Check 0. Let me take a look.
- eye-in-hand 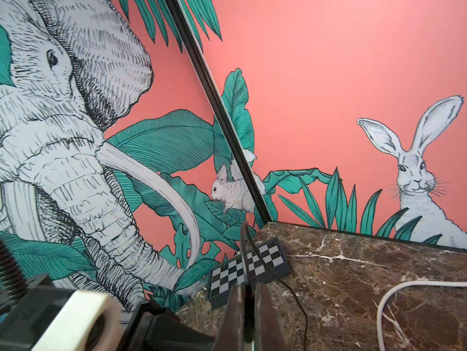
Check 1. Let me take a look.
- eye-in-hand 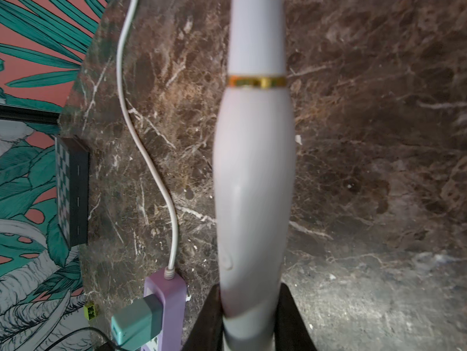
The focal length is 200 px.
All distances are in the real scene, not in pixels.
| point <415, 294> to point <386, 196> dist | 0.054 m |
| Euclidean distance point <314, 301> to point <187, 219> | 0.161 m |
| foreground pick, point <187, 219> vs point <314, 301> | point <314, 301> |
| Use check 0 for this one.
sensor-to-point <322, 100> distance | 0.479 m |
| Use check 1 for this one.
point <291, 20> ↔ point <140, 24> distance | 0.241 m |
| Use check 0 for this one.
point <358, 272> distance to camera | 0.420 m |
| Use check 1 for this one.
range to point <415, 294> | 0.104 m |
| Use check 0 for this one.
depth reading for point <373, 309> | 0.342 m |
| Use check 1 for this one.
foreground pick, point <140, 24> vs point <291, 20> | point <291, 20> |
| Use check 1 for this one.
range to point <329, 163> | 0.132 m |
